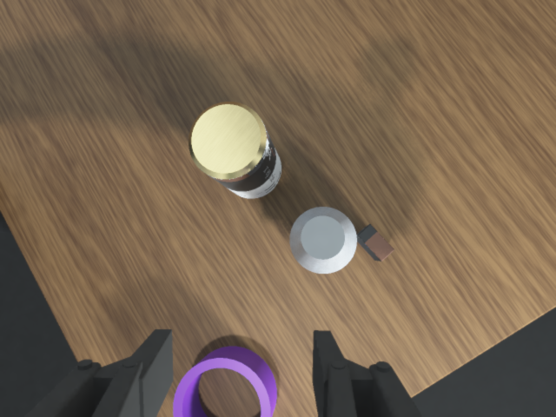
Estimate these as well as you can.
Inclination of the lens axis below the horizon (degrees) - 81°
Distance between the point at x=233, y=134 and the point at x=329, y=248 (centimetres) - 12.5 centimetres
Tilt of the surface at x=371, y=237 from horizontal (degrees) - 0°
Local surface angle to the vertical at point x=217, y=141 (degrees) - 90°
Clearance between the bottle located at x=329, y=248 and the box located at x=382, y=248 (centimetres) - 0.5 centimetres
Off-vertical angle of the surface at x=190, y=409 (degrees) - 0°
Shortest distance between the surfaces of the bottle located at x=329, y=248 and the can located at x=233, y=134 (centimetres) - 5.3 centimetres
